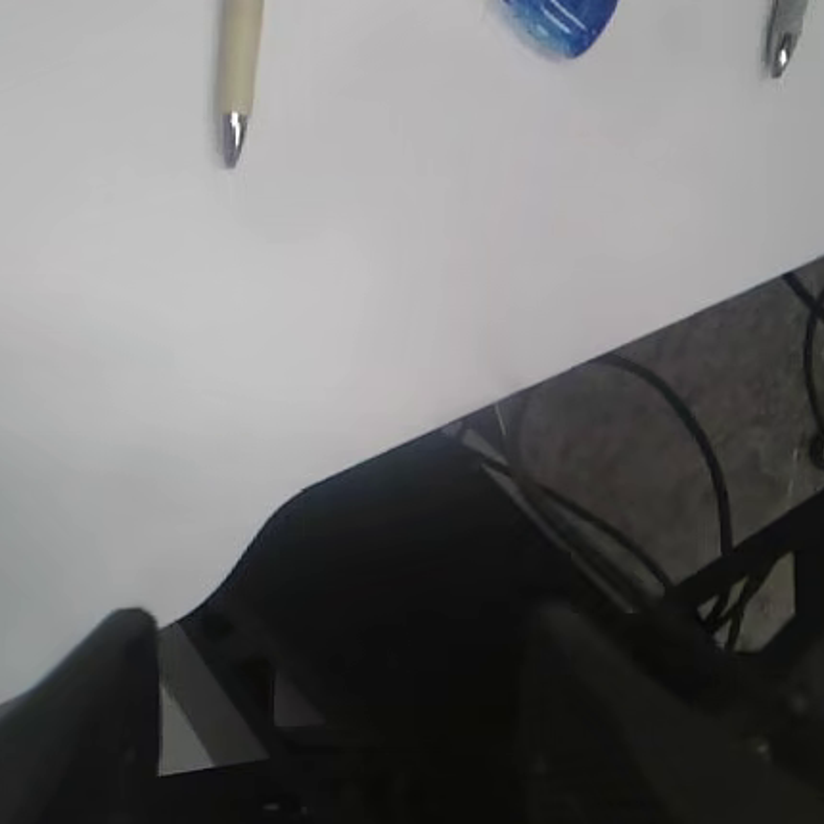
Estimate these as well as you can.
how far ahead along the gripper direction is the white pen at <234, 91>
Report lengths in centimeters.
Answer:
21.6
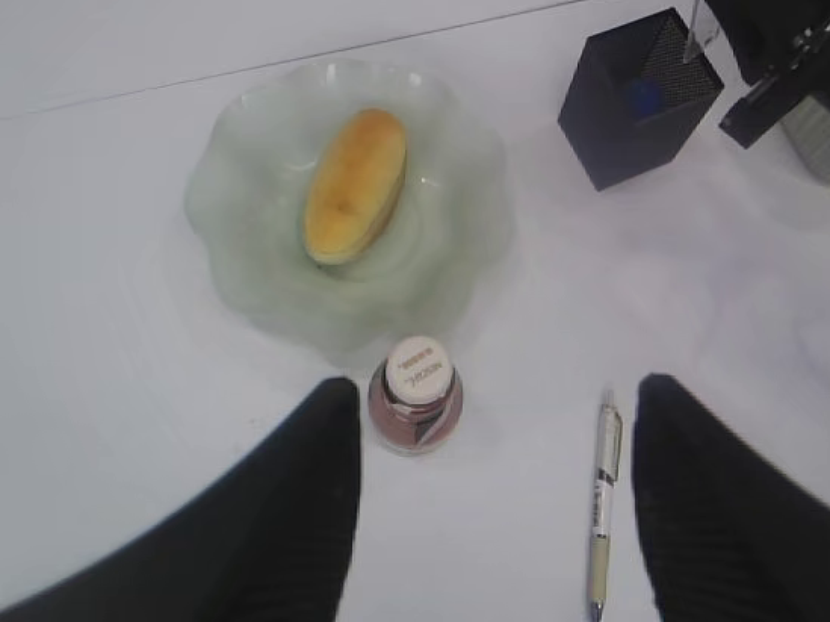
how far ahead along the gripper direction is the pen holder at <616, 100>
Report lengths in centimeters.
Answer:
39.2
